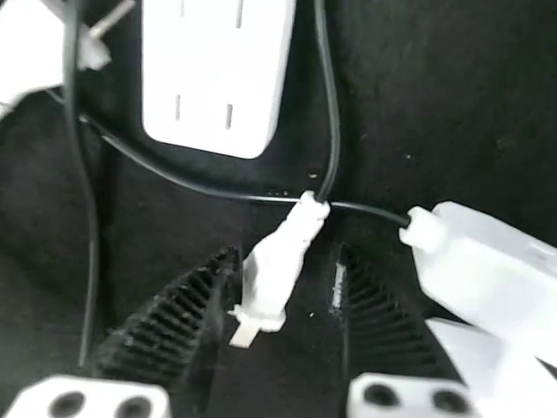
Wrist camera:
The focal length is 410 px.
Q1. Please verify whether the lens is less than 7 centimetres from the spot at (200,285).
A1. No.

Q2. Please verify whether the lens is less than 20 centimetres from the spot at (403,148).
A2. Yes.

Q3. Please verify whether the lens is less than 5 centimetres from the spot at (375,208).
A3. No.

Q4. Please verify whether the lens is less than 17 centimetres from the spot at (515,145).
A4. Yes.

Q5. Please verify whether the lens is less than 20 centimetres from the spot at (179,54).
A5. Yes.

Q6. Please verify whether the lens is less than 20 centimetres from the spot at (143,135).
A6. Yes.

